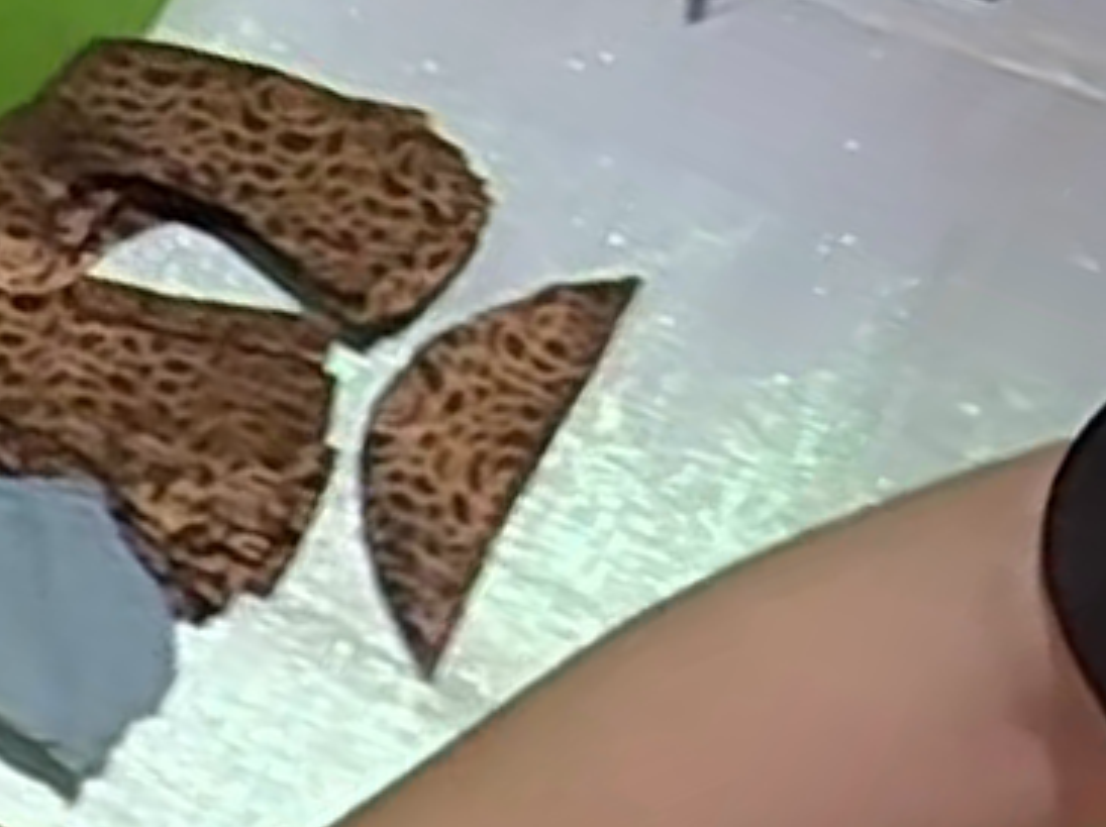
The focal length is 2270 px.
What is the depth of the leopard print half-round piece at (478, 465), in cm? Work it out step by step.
Opposite edges: (634, 277), (419, 673)
Physical size ~ 13.4 cm
Size in the image = sqrt((634 - 419)**2 + (673 - 277)**2) = 451 px
Depth = focal length * physical size / size in the image = 2270 * 13.4 / 451 = 67.4 cm
